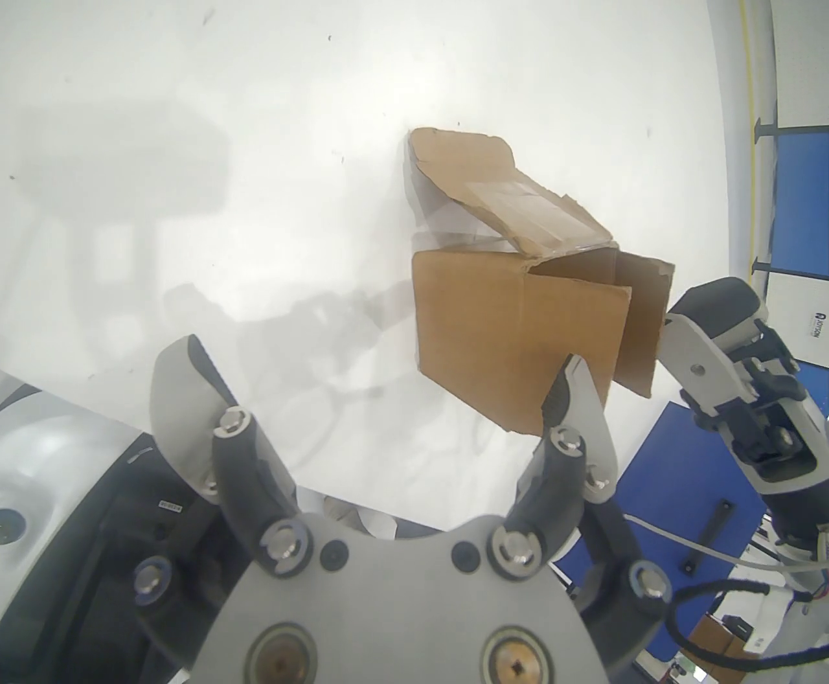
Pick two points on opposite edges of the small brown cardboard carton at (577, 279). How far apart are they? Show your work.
Physical size ≈ 12.2 cm
Endpoints: (413, 283), (671, 278)
Size in pixels = √((671 - 413)² + (283 - 278)²) = 258 px
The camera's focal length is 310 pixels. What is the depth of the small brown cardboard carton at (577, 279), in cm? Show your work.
Distance from the camera = focal length × physical size / size in pixels = 310 × 12.2 / 258 = 14.7 cm
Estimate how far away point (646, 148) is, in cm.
27.9
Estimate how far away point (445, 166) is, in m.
0.16
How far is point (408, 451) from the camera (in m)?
0.23
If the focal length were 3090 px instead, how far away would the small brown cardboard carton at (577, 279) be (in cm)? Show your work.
Distance from the camera = focal length × physical size / size in pixels = 3090 × 12.2 / 258 = 146.1 cm
